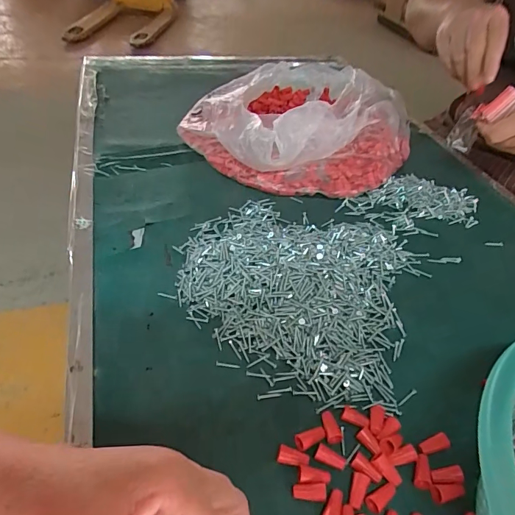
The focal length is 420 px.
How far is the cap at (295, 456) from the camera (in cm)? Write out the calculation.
Edges: (277, 453), (309, 460)
Actual size: about 2.4 cm
Apparent size = sqrt((309 - 277)^2 + (460 - 453)^2) = 33 px
Depth = focal length * actual size / apparent size = 420 * 2.4 / 33 = 30.5 cm
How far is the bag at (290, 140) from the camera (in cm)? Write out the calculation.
Edges: (177, 125), (410, 137)
Actual size: about 36.4 cm
Apparent size = sqrt((410 - 177)^2 + (137 - 125)^2) = 233 px
Depth = focal length * actual size / apparent size = 420 * 36.4 / 233 = 65.6 cm
